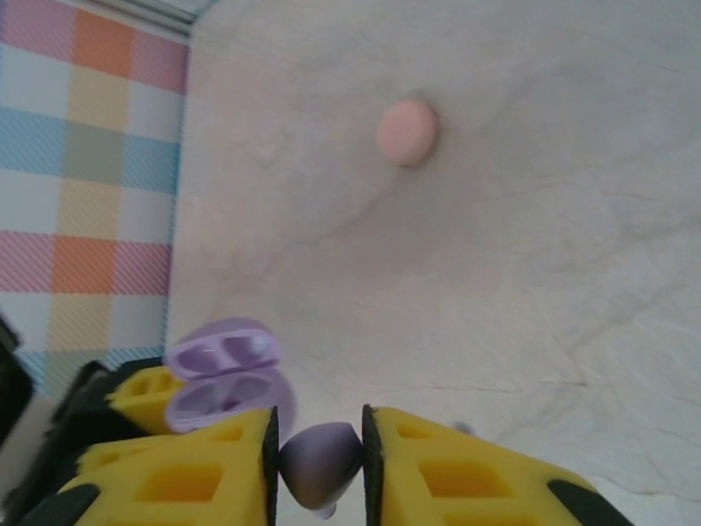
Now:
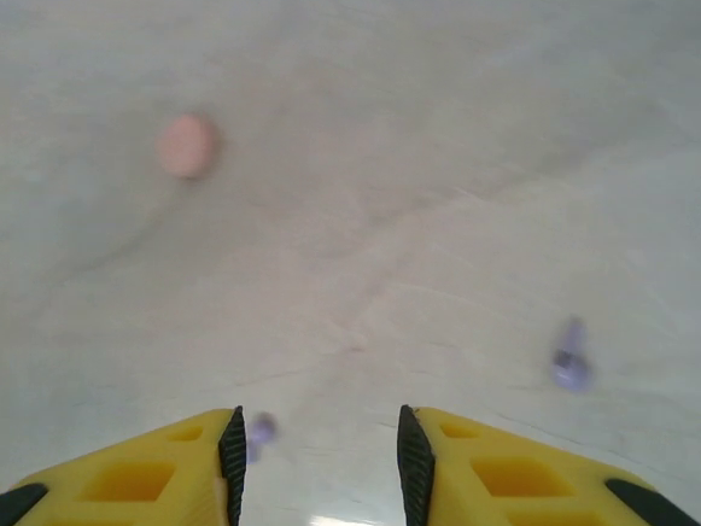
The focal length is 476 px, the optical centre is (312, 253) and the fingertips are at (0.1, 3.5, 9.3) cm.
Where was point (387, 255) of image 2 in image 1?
[643, 281]
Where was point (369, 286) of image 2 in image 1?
[611, 315]
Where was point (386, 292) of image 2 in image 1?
[634, 326]
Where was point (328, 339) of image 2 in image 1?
[548, 365]
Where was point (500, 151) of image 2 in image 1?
out of view
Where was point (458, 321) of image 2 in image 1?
out of view
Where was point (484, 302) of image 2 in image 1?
out of view
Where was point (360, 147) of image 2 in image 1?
[619, 143]
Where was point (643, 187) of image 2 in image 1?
out of view
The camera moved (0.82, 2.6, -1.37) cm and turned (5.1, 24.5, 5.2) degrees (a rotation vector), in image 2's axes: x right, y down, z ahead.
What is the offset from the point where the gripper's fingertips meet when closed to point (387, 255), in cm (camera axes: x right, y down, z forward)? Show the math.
Same point in image 1: (643, 281)
Lens distortion: small
Without the rotation = (643, 281) rotated by (-5.1, -24.5, -5.2) degrees = (402, 299)
Disparity in y = 299 - 255 = 44 px
Pixels from centre = 299 - 253 = 46 px
Depth = (focal length × move down - pixels from centre × move ahead) / disparity = (476 × 2.6 - 46 × (-1.37)) / 44 = (1237.6 - (-63.02)) / 44 = 1300.62 / 44 = 29.6 cm
Right of the camera = (x - centre x) × depth / focal length = (387 - 312) × 29.6 / 476 = 4.7 cm
Down from the camera = (y - centre y) × depth / focal length = (255 - 253) × 29.6 / 476 = 0.1 cm
From the fingertips = (right, down, depth) - fingertips = (4.7, 0.1, 29.6) - (0.1, 3.5, 9.3) = (4.6, -3.4, 20.3) cm
Between the fingers? no
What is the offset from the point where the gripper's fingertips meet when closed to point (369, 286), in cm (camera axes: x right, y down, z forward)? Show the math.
Same point in image 1: (611, 315)
Lens distortion: small
Without the rotation = (611, 315) rotated by (-5.1, -24.5, -5.2) degrees = (383, 331)
Disparity in y = 331 - 286 = 45 px
Pixels from centre = 331 - 253 = 78 px
Depth = (focal length × move down - pixels from centre × move ahead) / disparity = (476 × 2.6 - 78 × (-1.37)) / 45 = (1237.6 - (-106.86)) / 45 = 1344.46 / 45 = 29.9 cm
Right of the camera = (x - centre x) × depth / focal length = (369 - 312) × 29.9 / 476 = 3.6 cm
Down from the camera = (y - centre y) × depth / focal length = (286 - 253) × 29.9 / 476 = 2.1 cm
From the fingertips = (right, down, depth) - fingertips = (3.6, 2.1, 29.9) - (0.1, 3.5, 9.3) = (3.5, -1.4, 20.6) cm
Between the fingers? no
